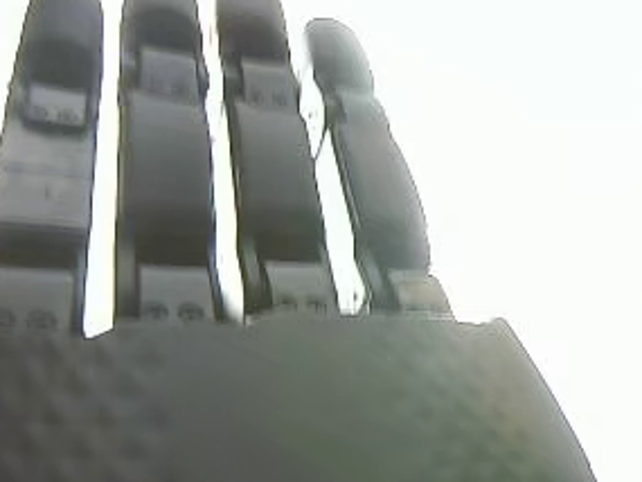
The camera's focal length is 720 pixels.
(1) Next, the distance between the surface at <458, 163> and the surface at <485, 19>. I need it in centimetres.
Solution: Around 9.7 cm
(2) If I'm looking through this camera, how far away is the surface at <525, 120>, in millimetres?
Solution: Around 495 mm
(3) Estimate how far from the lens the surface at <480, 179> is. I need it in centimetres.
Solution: Around 49.6 cm
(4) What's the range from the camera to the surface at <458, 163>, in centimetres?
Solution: Around 48.6 cm
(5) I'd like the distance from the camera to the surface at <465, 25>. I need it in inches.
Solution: Around 18.1 in
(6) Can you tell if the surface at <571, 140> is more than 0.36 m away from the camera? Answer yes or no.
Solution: Yes
